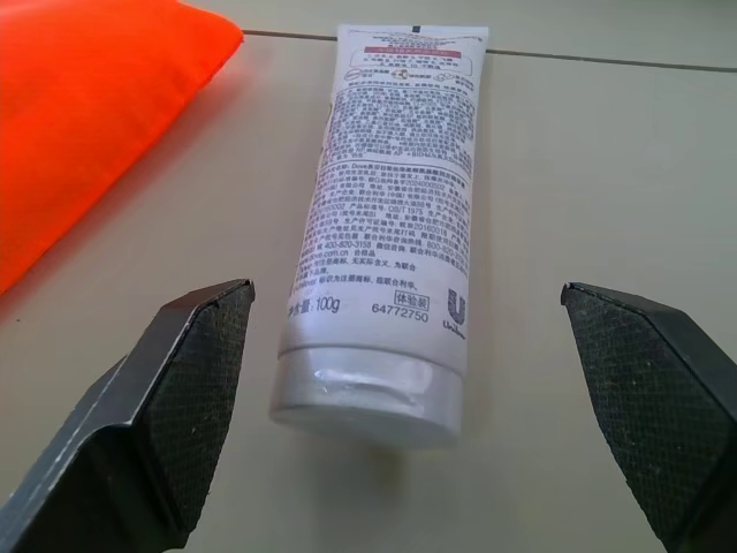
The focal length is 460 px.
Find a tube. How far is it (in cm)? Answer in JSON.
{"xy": [374, 345], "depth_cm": 9.6}
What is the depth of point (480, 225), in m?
0.145
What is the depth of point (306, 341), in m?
0.099
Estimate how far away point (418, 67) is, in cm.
16.3
